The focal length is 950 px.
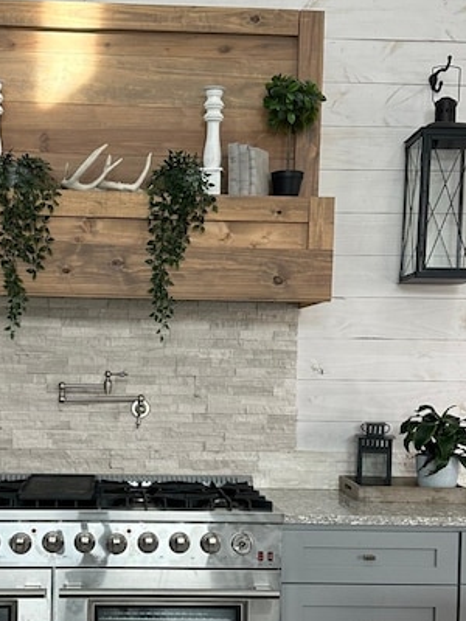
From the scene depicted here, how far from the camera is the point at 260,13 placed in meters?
3.84

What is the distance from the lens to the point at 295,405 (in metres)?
4.04

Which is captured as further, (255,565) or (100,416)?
(100,416)

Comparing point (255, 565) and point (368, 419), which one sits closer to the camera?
point (255, 565)

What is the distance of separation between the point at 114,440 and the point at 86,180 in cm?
106

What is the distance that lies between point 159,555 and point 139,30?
79.9 inches

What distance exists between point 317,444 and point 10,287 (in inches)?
57.6

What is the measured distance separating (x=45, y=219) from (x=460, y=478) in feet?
6.70

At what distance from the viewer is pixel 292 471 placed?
400 centimetres

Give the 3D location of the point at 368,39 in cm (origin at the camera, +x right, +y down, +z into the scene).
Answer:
(56, -112, 420)

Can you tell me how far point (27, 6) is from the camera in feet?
12.3

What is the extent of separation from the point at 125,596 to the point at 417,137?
7.16 ft

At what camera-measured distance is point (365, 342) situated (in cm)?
410

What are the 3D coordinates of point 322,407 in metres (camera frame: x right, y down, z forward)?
(0.38, 0.41, 4.06)

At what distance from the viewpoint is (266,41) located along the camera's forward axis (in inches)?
154

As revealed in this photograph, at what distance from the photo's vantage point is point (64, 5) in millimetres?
3773

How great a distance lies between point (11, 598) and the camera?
3.11 m

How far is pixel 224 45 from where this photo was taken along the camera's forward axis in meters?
3.91

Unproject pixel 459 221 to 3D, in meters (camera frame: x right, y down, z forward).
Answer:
(0.92, -0.36, 4.08)

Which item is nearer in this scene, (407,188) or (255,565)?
(255,565)

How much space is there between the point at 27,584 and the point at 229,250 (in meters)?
1.42
